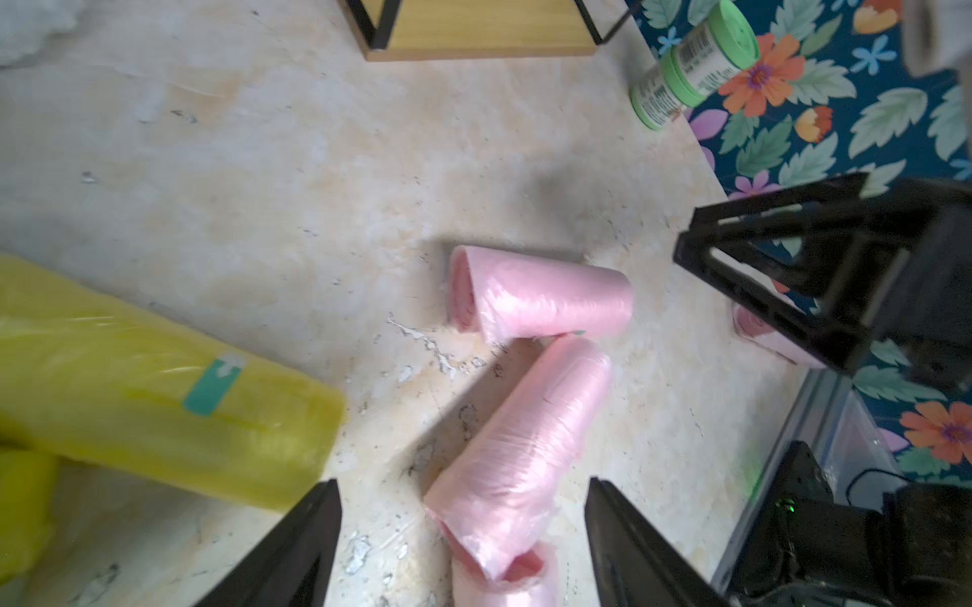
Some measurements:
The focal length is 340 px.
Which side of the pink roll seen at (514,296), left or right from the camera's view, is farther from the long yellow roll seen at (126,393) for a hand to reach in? Right.
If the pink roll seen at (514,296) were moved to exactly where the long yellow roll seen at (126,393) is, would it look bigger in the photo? Yes.
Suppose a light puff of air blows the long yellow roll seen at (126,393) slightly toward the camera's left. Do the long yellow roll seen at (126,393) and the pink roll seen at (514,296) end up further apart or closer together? Further apart.
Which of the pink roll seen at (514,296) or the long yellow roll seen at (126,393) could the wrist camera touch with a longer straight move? The pink roll.
